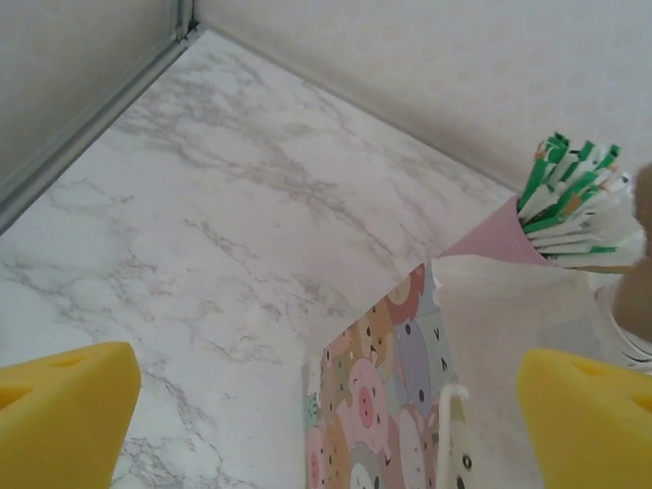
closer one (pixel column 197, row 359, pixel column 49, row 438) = pixel column 49, row 438
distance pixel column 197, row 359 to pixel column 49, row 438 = 35.1 centimetres
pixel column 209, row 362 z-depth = 40.1 centimetres
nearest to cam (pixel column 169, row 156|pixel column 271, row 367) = pixel column 271, row 367
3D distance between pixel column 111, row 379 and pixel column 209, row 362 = 33.6 centimetres
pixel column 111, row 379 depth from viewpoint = 8.5 centimetres
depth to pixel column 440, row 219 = 60.1 centimetres
